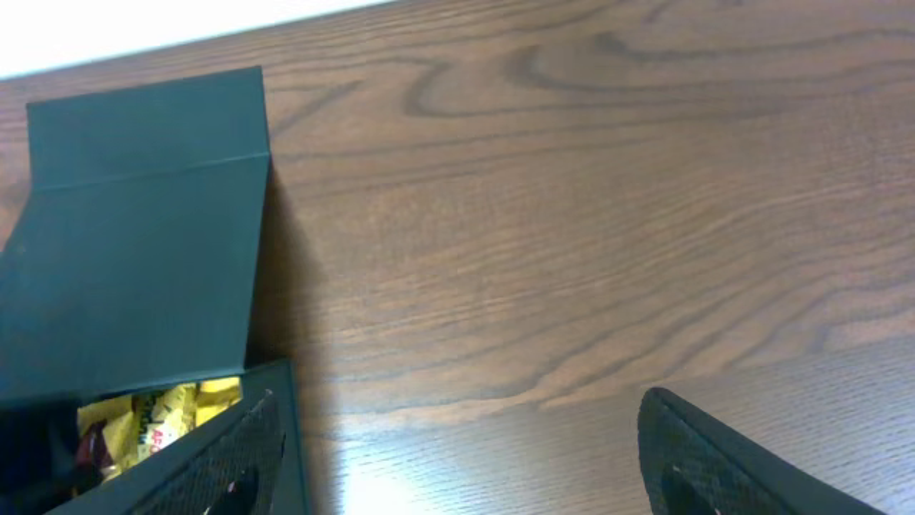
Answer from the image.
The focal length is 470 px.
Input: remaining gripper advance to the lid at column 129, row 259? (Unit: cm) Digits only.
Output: 22.9
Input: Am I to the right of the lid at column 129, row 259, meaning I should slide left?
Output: Yes.
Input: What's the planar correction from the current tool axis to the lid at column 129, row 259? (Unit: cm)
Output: left 23.7, then down 7.1
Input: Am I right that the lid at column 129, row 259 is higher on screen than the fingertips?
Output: Yes.
